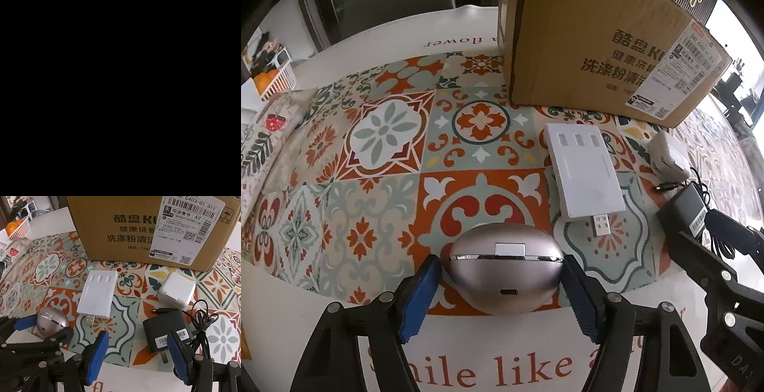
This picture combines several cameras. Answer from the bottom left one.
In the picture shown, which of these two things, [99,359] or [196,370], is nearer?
[196,370]

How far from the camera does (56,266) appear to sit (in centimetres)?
25.6

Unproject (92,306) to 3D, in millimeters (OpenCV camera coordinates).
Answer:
(-39, 17, 173)

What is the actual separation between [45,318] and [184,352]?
178 millimetres

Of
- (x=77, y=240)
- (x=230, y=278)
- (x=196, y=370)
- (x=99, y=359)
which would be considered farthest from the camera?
(x=77, y=240)

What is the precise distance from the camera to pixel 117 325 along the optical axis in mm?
171

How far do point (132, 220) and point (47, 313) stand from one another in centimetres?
17.7

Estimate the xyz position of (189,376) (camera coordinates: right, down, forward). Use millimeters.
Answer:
(40, 50, 56)

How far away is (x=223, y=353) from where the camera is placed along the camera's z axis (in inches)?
4.77

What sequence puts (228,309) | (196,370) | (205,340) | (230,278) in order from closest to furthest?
(196,370), (205,340), (228,309), (230,278)

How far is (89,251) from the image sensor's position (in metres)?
0.218

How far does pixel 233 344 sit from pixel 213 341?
0.043 m

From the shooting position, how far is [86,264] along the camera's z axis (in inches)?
9.50

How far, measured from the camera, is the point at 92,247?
8.14 inches

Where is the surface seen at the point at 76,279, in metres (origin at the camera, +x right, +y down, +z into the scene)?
(-0.082, -0.027, 0.224)

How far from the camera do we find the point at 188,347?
79 millimetres

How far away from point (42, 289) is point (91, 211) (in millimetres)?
182

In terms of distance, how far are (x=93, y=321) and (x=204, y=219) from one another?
197mm

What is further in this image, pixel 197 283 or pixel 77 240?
pixel 77 240

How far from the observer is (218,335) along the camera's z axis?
0.137 metres

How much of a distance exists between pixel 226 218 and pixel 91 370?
0.210 metres

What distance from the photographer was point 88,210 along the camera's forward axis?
14.0 centimetres

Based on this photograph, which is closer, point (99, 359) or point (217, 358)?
point (99, 359)
